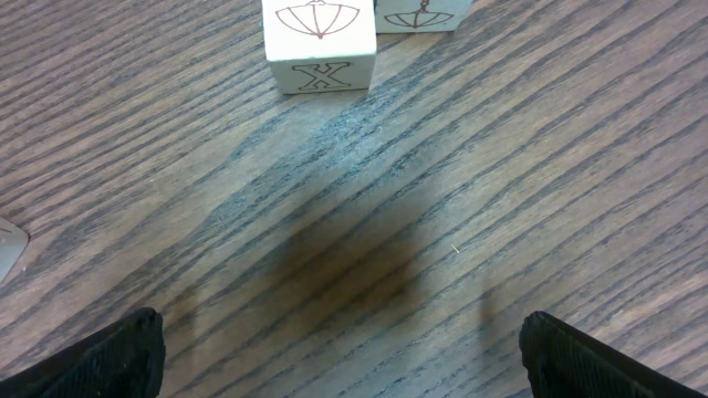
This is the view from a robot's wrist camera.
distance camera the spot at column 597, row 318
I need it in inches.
approximately 4.8 inches

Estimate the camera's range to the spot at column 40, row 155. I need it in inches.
approximately 4.7 inches

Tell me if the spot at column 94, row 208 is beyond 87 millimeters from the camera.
yep

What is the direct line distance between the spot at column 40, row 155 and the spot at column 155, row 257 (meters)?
approximately 0.052 meters

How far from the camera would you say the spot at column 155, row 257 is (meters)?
approximately 0.120 meters

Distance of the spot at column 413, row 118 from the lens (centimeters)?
approximately 12.4 centimeters

